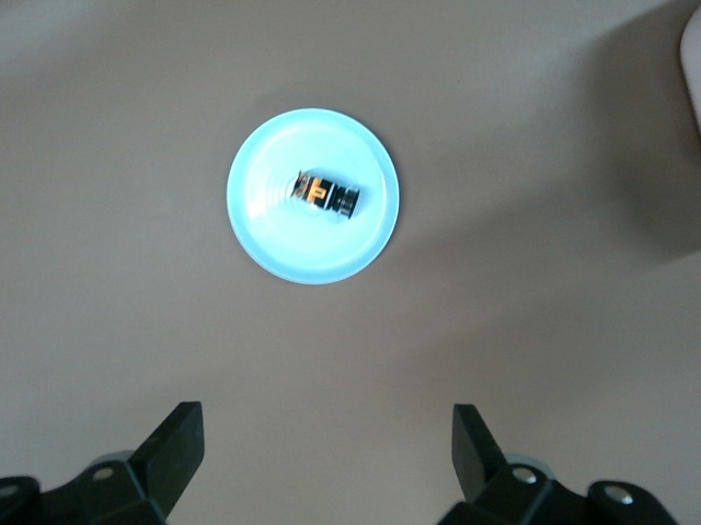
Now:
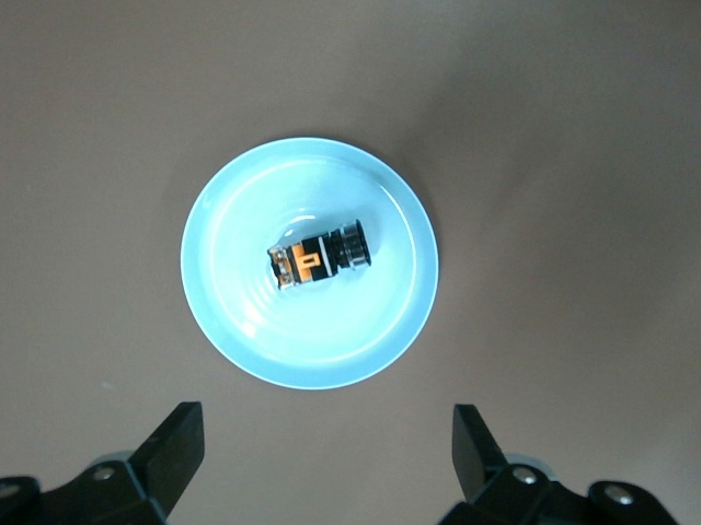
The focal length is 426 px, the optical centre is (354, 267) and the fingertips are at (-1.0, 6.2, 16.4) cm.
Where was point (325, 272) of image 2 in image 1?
[323, 205]
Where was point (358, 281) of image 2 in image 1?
[335, 224]
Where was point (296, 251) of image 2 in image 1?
[315, 181]
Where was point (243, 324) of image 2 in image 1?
[250, 204]
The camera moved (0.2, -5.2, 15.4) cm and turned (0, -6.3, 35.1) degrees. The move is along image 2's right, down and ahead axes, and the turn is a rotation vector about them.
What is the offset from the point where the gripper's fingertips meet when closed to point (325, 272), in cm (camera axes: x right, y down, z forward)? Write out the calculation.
In image 1: (323, 205)
Lens distortion: small
Corrected for the turn = (323, 205) rotated by (0, 6.3, -35.1) degrees = (337, 220)
Disparity in y = 220 − 272 = -52 px
Pixels from centre = 220 − 267 = -47 px
Depth = (focal length × move down − pixels from centre × move ahead) / disparity = (426 × (-5.2) − (-47) × 15.4) / (-52) = (-2215.2 − (-723.8)) / (-52) = -1491.4 / (-52) = 28.7 cm
Right of the camera = (x − centre x) × depth / focal length = (325 − 354) × 28.7 / 426 = -2.0 cm
Down from the camera = (y − centre y) × depth / focal length = (272 − 267) × 28.7 / 426 = 0.3 cm
Offset = (right, down, depth) − fingertips = (-2.0, 0.3, 28.7) − (-1.0, 6.2, 16.4) = (-1.0, -5.9, 12.3) cm
Would the fingertips close on that exact spot? no
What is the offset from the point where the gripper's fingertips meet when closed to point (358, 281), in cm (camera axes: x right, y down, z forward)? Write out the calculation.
In image 1: (335, 224)
Lens distortion: small
Corrected for the turn = (335, 224) rotated by (0, 6.3, -35.1) degrees = (358, 229)
Disparity in y = 229 − 281 = -52 px
Pixels from centre = 229 − 267 = -38 px
Depth = (focal length × move down − pixels from centre × move ahead) / disparity = (426 × (-5.2) − (-38) × 15.4) / (-52) = (-2215.2 − (-585.2)) / (-52) = -1630 / (-52) = 31.3 cm
Right of the camera = (x − centre x) × depth / focal length = (358 − 354) × 31.3 / 426 = 0.3 cm
Down from the camera = (y − centre y) × depth / focal length = (281 − 267) × 31.3 / 426 = 1.0 cm
Offset = (right, down, depth) − fingertips = (0.3, 1.0, 31.3) − (-1.0, 6.2, 16.4) = (1.3, -5.2, 14.9) cm
Would the fingertips close on that exact spot? no
